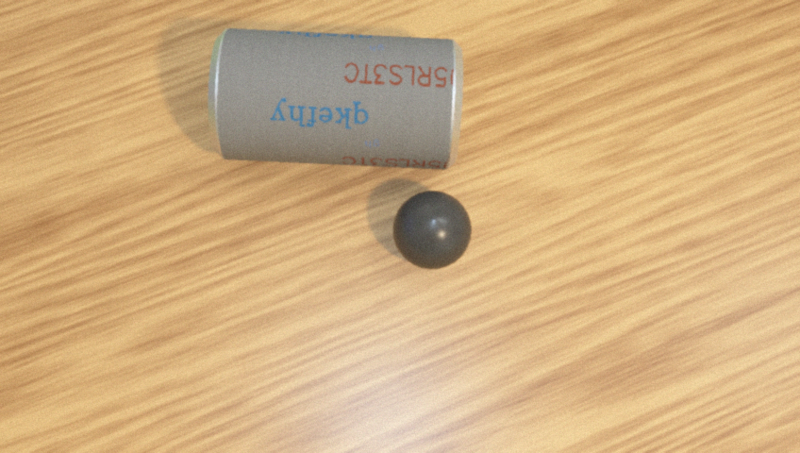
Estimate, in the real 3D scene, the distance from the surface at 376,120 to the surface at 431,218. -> 5 centimetres
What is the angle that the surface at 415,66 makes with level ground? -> 7 deg
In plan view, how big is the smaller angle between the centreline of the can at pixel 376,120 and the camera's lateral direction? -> 2 deg
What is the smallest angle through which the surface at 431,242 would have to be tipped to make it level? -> 35 deg
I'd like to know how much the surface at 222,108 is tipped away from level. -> 36 deg
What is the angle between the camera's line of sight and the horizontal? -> 72 deg
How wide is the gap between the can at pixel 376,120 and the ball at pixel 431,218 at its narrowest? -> 1 centimetre
